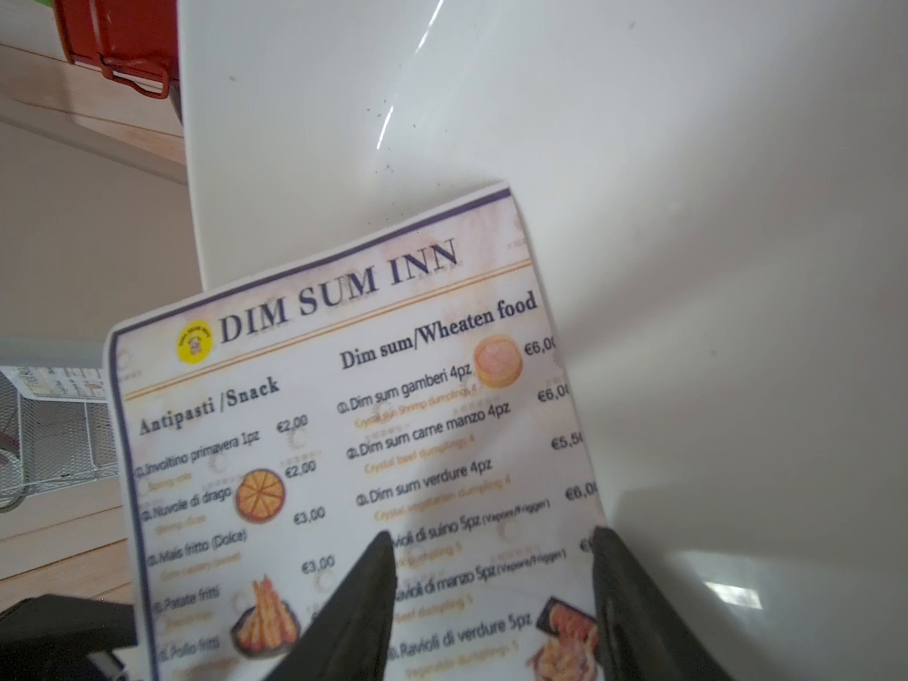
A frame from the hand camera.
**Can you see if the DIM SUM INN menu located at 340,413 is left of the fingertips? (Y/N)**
Y

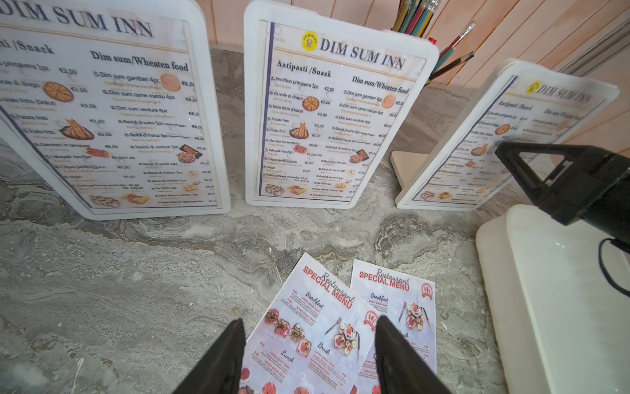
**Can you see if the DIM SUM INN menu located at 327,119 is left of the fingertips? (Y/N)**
N

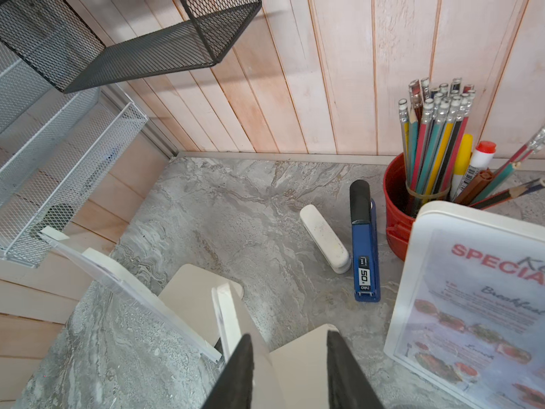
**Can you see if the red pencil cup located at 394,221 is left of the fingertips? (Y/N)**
N

